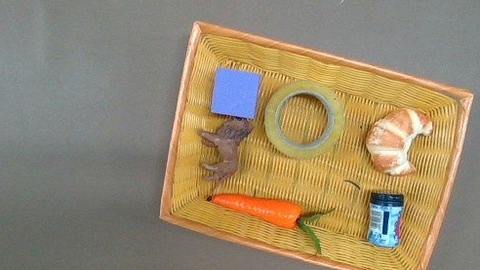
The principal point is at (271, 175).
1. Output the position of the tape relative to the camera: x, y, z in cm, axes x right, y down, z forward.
7.4, -11.9, 54.9
